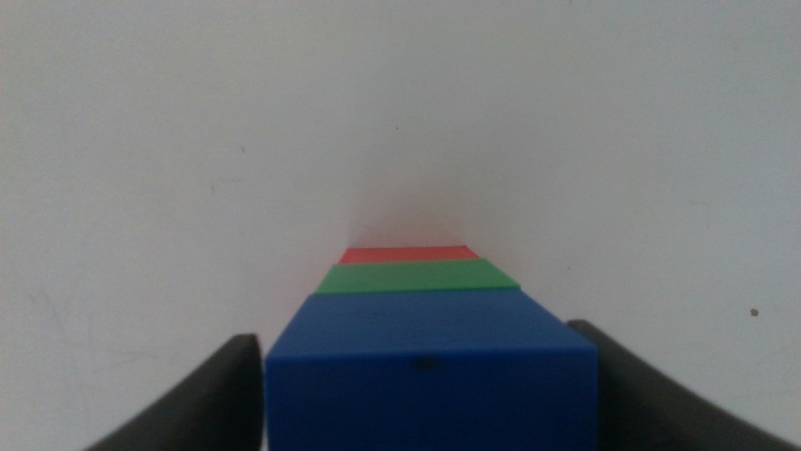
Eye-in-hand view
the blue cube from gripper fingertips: 3 cm
